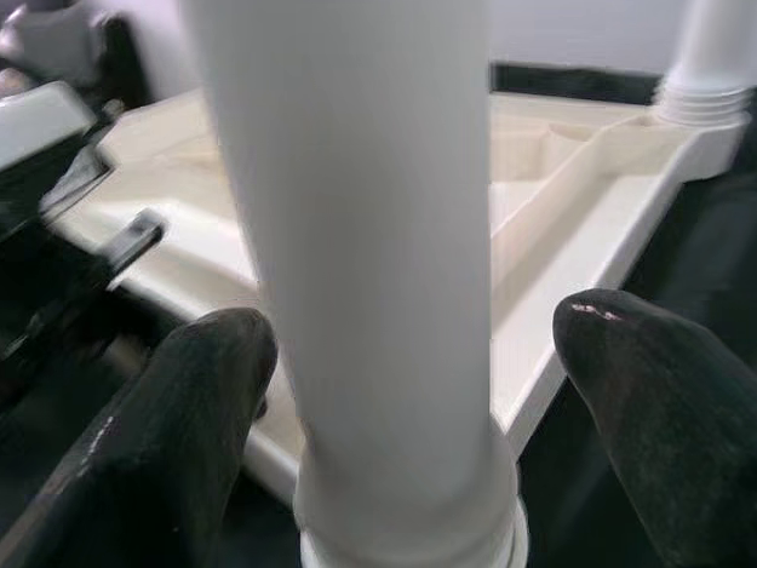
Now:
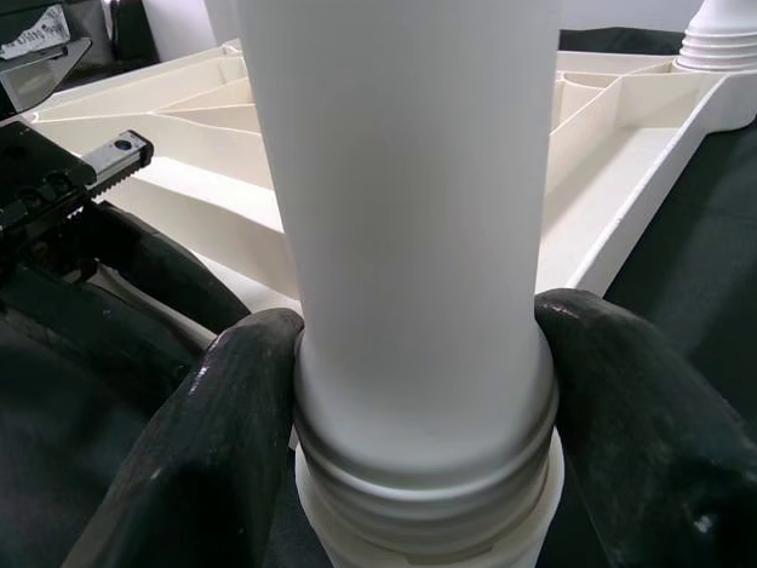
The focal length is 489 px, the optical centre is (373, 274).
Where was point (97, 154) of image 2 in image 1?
[115, 243]
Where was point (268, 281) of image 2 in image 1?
hidden
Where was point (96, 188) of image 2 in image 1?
[115, 274]
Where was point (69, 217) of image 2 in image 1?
[90, 303]
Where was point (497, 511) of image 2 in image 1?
out of view
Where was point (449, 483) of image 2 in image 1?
out of view
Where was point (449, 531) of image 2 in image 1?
out of view
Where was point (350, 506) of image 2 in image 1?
out of view
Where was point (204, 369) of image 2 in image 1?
on the gripper
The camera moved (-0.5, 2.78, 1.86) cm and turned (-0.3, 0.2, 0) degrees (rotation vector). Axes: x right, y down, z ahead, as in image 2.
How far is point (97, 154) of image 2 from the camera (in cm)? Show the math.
Same point in image 1: (115, 243)
Lens distortion: small
Without the rotation = (115, 243) rotated by (0.3, -0.2, 0) degrees = (113, 240)
Shift in y = 240 - 154 = 86 px
Pixels from centre = 240 - 274 = -34 px
Depth = (focal length * move down - pixels from centre * move ahead) / shift = (489 * 2.78 - (-34) * 1.86) / 86 = (1359.42 - (-63.24)) / 86 = 1422.66 / 86 = 16.5 cm
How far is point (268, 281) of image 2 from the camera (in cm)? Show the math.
Same point in image 1: hidden, so can't triangulate
Depth: about 22.5 cm
